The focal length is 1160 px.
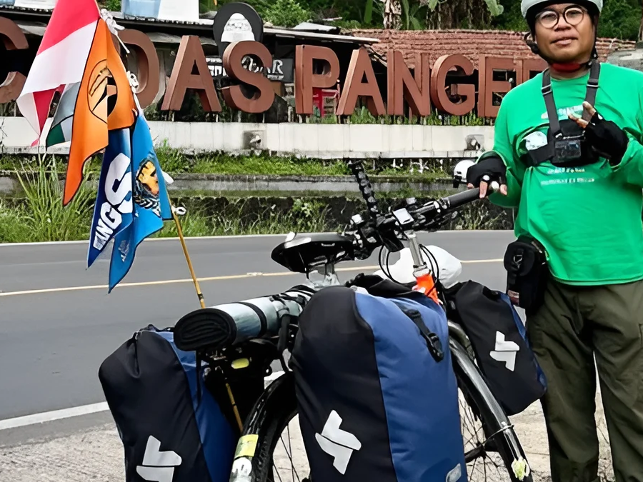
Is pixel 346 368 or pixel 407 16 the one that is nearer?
pixel 346 368

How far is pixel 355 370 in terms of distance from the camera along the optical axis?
2.94 m

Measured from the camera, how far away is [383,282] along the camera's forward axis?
340cm

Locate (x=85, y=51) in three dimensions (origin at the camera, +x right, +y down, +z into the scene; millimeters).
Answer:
(-780, -628, 3854)

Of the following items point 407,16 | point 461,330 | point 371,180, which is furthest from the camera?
point 407,16

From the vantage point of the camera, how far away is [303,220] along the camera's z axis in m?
19.0

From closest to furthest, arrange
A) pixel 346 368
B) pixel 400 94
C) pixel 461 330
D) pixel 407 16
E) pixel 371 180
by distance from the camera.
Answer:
pixel 346 368 < pixel 461 330 < pixel 371 180 < pixel 400 94 < pixel 407 16

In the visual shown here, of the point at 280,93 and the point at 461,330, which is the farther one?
the point at 280,93

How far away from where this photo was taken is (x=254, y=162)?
22217 millimetres

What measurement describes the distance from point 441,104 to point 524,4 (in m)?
21.6

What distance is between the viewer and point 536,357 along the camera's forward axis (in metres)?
3.99

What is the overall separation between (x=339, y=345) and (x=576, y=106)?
135 cm

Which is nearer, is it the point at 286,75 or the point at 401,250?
the point at 401,250

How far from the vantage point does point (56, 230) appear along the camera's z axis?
644 inches

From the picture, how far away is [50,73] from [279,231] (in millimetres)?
14623

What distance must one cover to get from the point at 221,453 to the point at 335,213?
52.6 feet

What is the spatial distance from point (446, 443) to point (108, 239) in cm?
144

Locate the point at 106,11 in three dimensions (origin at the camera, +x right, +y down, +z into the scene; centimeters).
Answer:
(-83, -89, 452)

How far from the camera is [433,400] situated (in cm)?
301

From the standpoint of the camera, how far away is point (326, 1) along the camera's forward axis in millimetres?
44563

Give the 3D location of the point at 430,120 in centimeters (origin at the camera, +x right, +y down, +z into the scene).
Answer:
(236, -261, 2517)

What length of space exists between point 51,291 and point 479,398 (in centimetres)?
805

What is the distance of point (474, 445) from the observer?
374 centimetres
